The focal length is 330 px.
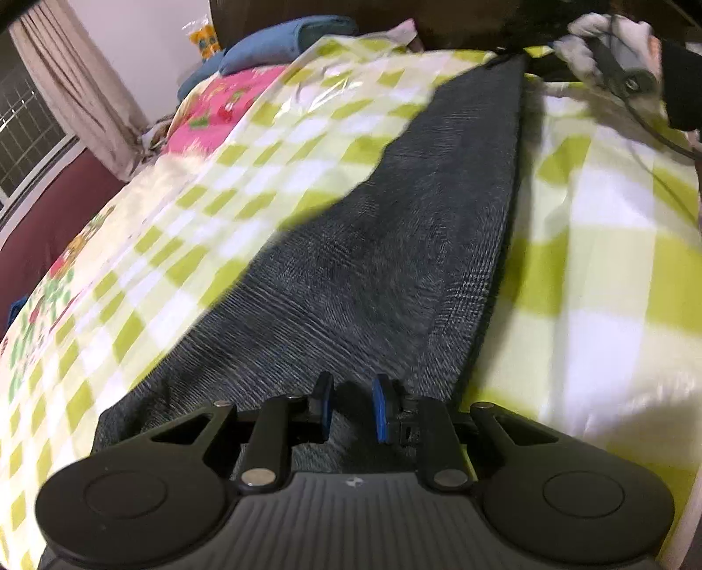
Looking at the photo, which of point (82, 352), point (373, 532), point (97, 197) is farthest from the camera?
point (97, 197)

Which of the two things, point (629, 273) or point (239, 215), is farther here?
point (239, 215)

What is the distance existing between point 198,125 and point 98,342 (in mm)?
656

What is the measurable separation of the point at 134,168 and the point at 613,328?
7.255 ft

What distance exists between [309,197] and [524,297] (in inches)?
9.36

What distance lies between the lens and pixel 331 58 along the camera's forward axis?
21.82 inches

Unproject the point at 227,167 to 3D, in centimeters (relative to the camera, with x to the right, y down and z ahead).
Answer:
(-23.2, -24.7, 52.6)

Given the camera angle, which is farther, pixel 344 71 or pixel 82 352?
pixel 344 71

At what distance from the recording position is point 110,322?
0.34 m

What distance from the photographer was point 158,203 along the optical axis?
21.89 inches

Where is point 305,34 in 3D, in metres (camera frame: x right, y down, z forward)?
(-0.107, -0.577, 0.520)

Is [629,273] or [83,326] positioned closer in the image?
[629,273]

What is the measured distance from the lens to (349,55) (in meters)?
0.55

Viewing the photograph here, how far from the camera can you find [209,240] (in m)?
0.36

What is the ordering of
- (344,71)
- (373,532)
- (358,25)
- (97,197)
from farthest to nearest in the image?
1. (97,197)
2. (358,25)
3. (344,71)
4. (373,532)

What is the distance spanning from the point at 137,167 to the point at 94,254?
141.7 centimetres

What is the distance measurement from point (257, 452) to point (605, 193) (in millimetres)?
220

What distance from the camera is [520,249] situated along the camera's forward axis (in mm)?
201

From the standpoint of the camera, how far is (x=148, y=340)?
0.924 ft

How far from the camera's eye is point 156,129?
5.092ft

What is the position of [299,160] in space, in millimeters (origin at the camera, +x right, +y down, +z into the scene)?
(-75, -191, 406)

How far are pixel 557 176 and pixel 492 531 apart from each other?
0.25m

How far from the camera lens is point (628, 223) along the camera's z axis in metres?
0.13
